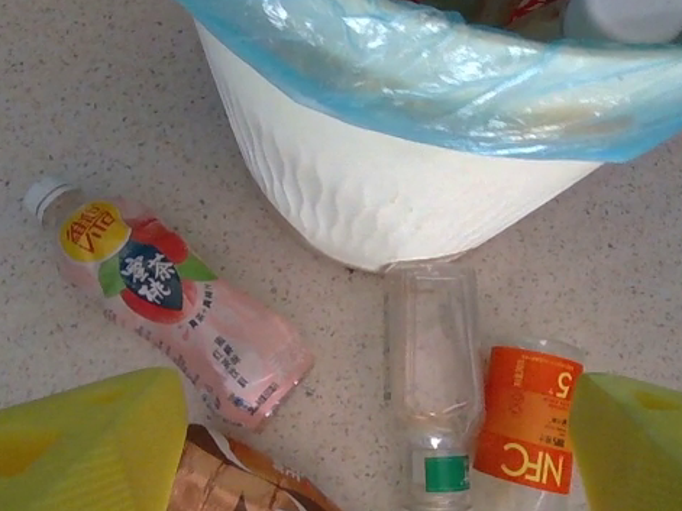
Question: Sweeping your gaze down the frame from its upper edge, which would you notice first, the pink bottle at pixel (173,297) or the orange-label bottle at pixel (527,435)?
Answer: the pink bottle

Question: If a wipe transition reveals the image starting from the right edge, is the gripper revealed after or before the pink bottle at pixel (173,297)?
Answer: before

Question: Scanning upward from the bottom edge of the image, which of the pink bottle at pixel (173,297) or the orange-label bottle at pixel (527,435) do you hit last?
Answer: the pink bottle

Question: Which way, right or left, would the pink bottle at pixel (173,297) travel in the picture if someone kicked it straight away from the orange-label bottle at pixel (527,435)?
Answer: left

